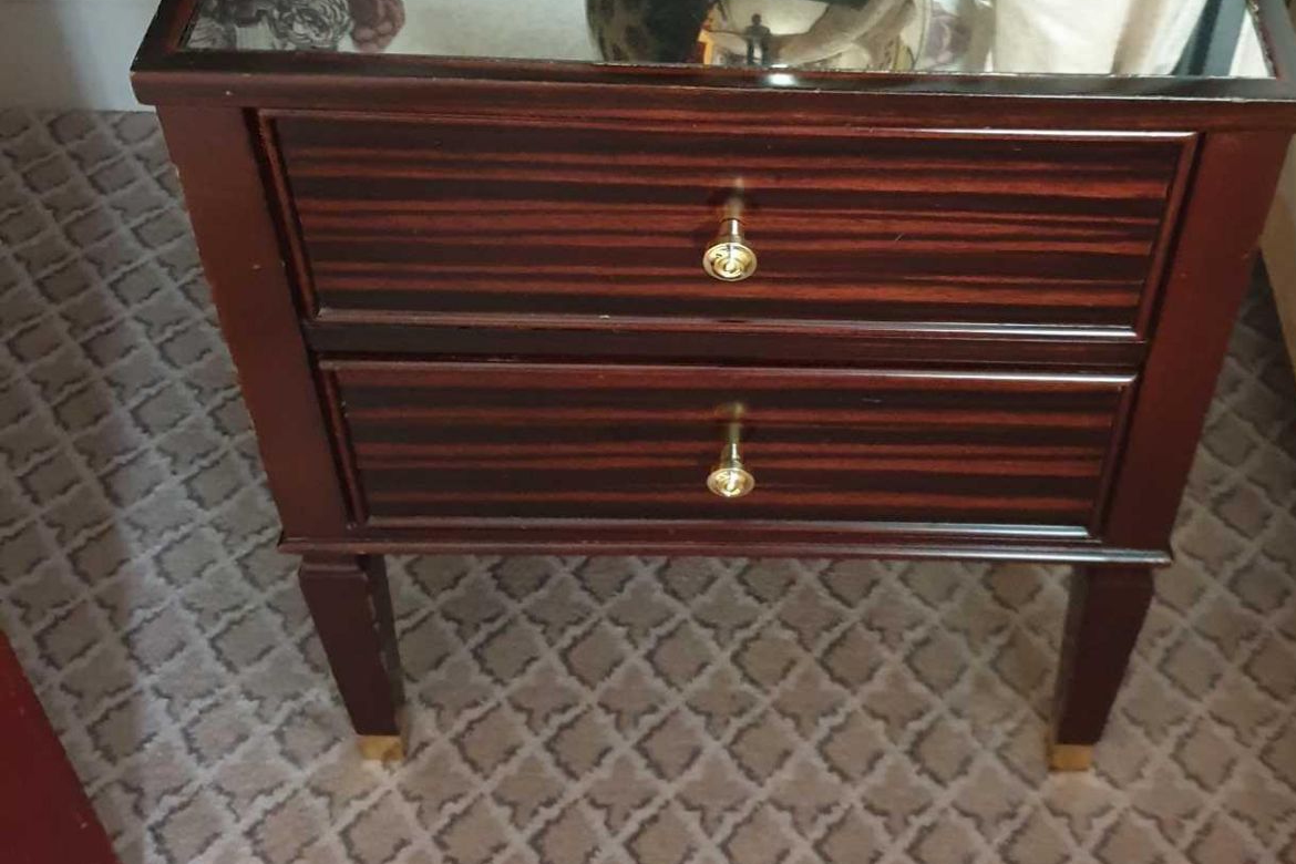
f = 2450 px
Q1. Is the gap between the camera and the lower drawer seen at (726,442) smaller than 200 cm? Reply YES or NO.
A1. YES

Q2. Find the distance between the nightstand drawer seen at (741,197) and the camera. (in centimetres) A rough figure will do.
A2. Somewhere near 115 cm.

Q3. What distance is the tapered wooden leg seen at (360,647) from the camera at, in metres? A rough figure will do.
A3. Looks like 1.41 m.

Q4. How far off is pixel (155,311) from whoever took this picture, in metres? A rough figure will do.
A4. It's 1.80 m away.

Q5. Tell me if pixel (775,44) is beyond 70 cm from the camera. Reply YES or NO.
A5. YES

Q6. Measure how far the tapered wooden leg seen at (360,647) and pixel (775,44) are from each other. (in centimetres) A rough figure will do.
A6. It's about 49 cm.

